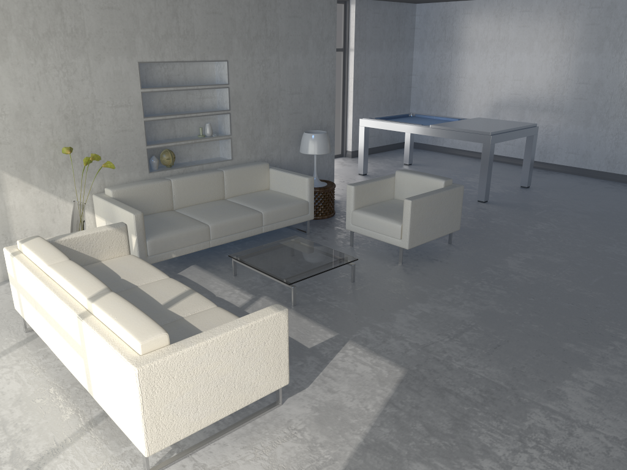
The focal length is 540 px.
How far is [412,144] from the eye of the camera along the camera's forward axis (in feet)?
28.3

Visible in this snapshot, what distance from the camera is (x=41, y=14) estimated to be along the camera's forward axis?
4.12 m

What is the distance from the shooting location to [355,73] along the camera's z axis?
8.83 m

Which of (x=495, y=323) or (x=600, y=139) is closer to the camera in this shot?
(x=495, y=323)

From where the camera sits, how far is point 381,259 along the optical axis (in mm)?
4863

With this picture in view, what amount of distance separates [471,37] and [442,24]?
62 cm

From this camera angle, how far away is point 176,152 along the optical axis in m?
5.42

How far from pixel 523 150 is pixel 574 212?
2601 millimetres

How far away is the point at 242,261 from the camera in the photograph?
4.31m

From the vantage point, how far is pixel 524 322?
148 inches

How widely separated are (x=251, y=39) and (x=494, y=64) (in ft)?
15.8

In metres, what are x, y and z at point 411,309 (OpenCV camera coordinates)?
(0.71, 0.54, 3.95)

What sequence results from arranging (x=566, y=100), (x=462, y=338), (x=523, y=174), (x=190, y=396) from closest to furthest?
(x=190, y=396) → (x=462, y=338) → (x=523, y=174) → (x=566, y=100)

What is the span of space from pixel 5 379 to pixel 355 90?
708 centimetres

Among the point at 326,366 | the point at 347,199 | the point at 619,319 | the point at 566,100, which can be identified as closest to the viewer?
the point at 326,366

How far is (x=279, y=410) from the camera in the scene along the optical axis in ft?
9.35

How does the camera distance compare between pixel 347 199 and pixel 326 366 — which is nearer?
pixel 326 366

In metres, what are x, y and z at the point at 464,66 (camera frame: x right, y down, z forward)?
(2.51, -2.80, 9.03)

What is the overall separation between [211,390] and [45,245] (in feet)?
5.16

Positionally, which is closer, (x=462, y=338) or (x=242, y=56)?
(x=462, y=338)

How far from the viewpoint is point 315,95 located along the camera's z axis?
6.18 m

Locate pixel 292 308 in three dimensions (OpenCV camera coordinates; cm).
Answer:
(-15, 53, 396)

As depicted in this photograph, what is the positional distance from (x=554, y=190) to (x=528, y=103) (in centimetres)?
187
